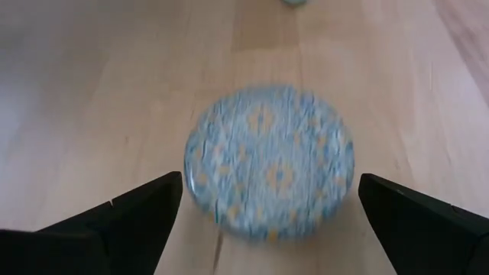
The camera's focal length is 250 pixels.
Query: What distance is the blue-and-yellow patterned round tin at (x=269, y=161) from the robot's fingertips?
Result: Around 2.1 centimeters, I'd say.
